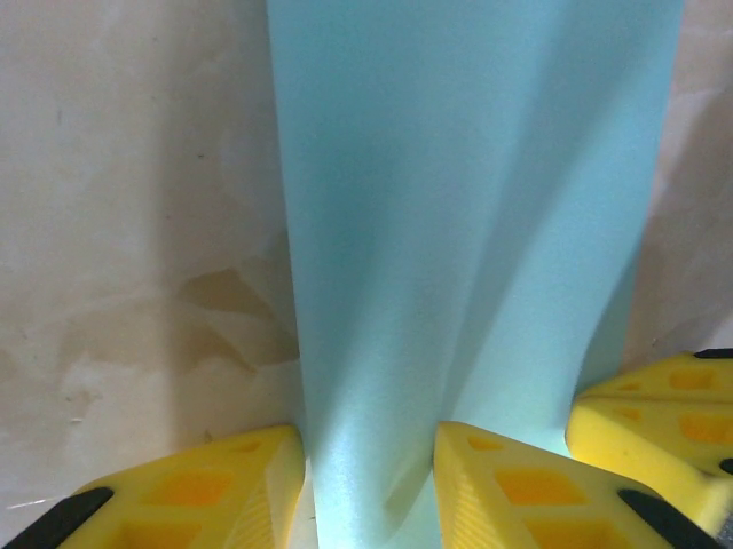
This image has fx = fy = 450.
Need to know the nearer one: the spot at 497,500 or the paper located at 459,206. spot at 497,500
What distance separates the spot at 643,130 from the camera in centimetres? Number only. 10.2
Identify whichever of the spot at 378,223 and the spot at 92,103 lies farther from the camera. spot at 378,223
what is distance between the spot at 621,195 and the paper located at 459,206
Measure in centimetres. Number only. 4.6
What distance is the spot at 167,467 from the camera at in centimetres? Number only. 7.1
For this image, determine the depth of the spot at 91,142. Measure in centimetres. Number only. 6.3
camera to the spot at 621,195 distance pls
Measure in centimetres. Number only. 10.6
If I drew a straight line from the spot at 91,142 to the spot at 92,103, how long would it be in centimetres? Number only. 0.5
